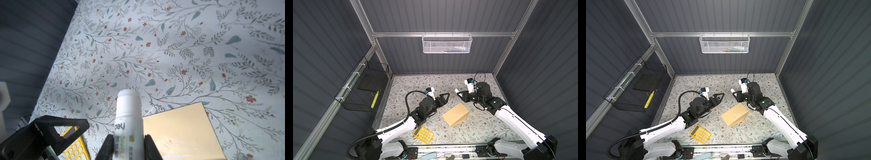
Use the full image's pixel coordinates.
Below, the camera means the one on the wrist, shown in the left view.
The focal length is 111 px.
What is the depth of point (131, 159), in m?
0.073
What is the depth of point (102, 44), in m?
0.470
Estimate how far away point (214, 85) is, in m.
0.265
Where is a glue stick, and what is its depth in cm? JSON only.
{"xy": [128, 118], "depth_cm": 8.8}
